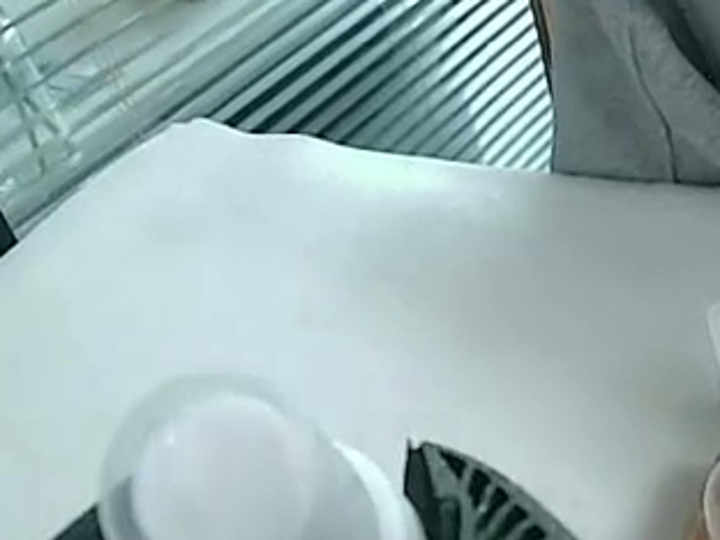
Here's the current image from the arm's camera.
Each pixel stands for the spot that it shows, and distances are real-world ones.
How far is the point at (631, 531) located from the point at (199, 259)?

35.2 cm

Checking: how far is the point at (33, 31) from my camera right now?

88.2 cm

How far from the camera would you say the point at (405, 257) is?

62.8 cm

What's the camera-distance offset of the point at (255, 31) beyond the point at (199, 259)?

41.2 cm

The point at (72, 68) nearer to the lens than the point at (631, 531)? Answer yes or no.

no

